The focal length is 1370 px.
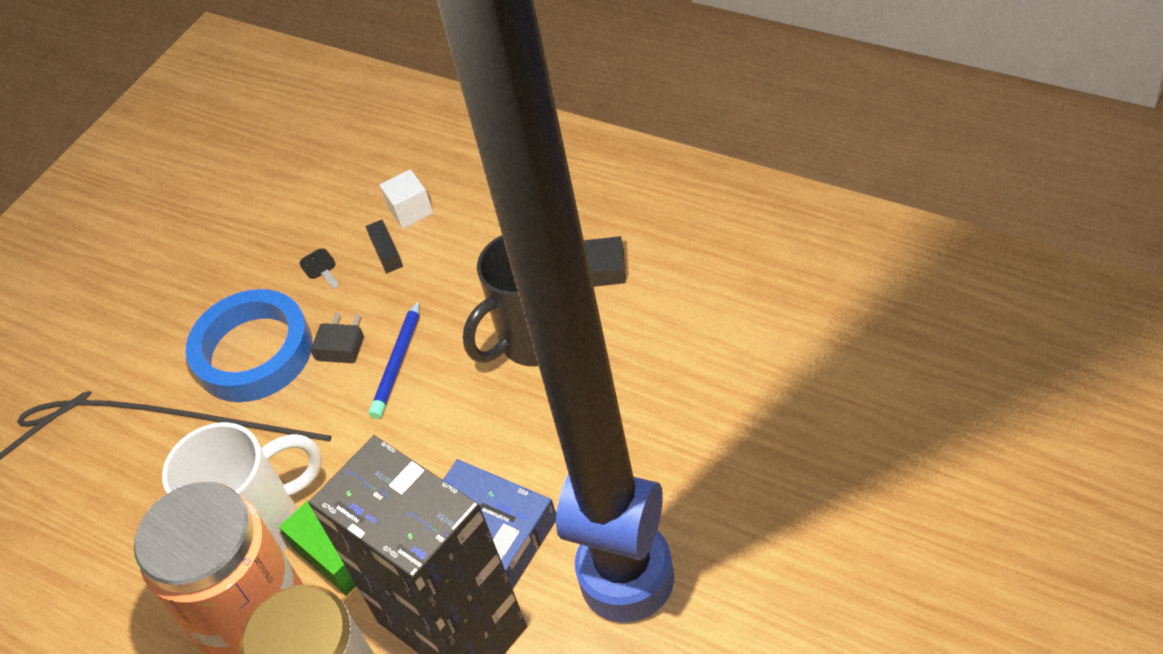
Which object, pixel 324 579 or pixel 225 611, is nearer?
pixel 225 611

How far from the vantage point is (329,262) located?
1.232m

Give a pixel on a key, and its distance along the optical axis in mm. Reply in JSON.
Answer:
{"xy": [319, 266], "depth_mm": 1231}

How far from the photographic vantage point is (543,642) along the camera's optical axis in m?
0.974

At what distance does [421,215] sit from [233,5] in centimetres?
155.9

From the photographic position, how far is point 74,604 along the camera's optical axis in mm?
1051

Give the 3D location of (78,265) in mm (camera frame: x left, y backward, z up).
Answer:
(472, -1282, 58)

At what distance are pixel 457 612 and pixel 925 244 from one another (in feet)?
1.704

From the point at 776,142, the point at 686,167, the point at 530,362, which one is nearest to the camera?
the point at 530,362

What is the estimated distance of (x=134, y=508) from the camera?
1.099 meters

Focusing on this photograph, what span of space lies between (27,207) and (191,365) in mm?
324

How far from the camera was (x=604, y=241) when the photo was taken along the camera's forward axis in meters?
1.178

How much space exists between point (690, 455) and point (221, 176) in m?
0.571

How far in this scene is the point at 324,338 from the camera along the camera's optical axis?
3.797 ft

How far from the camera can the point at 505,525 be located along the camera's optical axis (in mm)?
1004

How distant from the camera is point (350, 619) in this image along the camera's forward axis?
0.890 metres

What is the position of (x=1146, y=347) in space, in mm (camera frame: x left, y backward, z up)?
(-436, -1054, -16)
